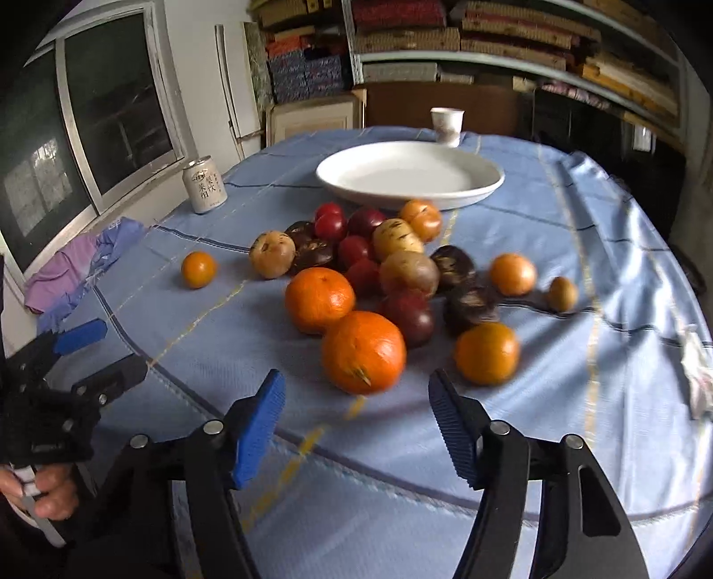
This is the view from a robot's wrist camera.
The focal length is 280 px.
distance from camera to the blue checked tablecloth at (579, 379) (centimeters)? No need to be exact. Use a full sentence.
Relative to the camera, the blue checked tablecloth at (579, 379) sits at a depth of 14 centimeters.
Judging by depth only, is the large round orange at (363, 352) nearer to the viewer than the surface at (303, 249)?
yes
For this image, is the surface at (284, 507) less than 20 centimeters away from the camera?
yes
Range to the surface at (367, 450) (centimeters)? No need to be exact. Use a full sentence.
Along the camera's viewing axis, the surface at (367, 450) is 12 centimeters out.
